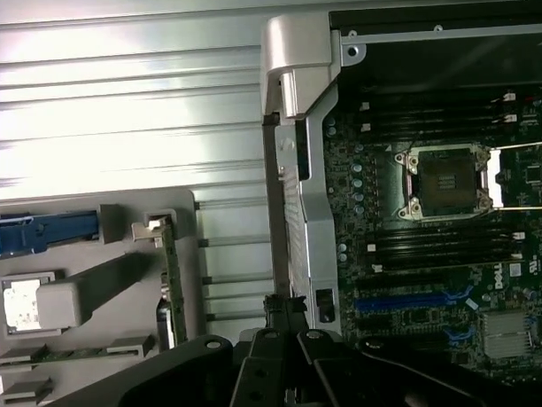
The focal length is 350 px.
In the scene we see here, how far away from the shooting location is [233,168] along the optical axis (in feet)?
1.193

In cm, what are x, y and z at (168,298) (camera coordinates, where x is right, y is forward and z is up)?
(-8.4, 28.3, -7.8)

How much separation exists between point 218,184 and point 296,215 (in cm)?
14.3

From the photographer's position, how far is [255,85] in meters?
0.361

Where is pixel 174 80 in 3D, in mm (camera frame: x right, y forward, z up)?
(-100, 359, 128)

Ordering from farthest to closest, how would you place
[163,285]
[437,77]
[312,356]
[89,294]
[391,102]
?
1. [391,102]
2. [437,77]
3. [163,285]
4. [89,294]
5. [312,356]

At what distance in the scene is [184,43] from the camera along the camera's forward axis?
358 millimetres

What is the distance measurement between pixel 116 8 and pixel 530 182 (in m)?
0.461

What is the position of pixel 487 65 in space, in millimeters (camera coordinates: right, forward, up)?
(176, 284, 112)

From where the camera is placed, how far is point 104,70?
0.357 m

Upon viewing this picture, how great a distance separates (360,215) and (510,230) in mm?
155

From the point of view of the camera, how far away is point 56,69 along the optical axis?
1.171 feet

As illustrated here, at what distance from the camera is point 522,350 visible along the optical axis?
0.355 m

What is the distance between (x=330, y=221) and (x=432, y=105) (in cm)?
22.3

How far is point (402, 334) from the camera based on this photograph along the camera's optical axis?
355 mm

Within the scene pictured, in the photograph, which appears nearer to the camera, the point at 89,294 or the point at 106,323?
the point at 89,294

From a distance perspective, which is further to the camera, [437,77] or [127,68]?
[127,68]

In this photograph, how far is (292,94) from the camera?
0.205 meters

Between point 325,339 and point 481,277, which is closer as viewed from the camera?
point 325,339

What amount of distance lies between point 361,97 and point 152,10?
232 millimetres

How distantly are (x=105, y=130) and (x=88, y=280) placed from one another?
182 millimetres

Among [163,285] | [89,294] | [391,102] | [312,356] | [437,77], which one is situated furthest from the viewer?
[391,102]

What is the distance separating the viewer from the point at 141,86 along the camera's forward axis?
1.178 feet
